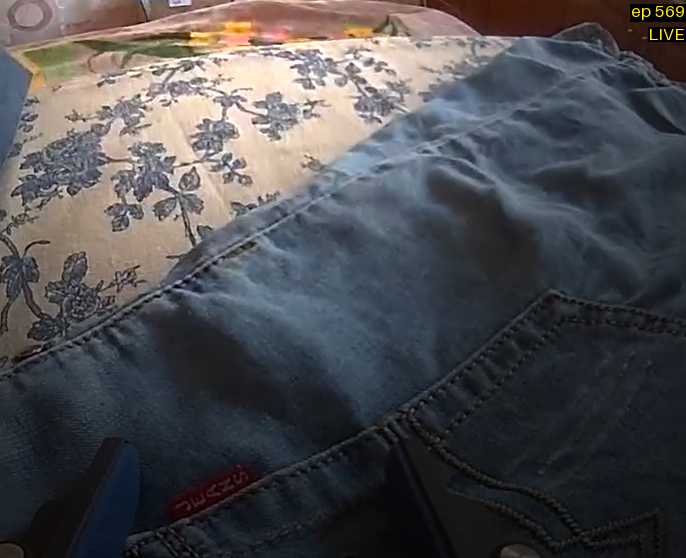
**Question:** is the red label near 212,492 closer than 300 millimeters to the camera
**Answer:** Yes.

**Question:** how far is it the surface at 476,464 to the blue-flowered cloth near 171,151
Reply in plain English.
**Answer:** roughly 206 millimeters

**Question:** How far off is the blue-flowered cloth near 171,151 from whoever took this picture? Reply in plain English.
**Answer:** About 255 millimeters.

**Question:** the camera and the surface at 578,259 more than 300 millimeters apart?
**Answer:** No.

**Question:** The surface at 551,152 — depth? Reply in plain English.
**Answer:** I'd estimate 235 millimeters.

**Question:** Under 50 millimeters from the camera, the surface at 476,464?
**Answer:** No.

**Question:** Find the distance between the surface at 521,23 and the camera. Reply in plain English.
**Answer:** 1693 millimeters from the camera.

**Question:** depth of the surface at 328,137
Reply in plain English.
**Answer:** Maybe 271 millimeters.

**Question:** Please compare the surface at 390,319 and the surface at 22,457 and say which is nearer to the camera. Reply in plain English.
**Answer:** The surface at 22,457 is the nearer one.

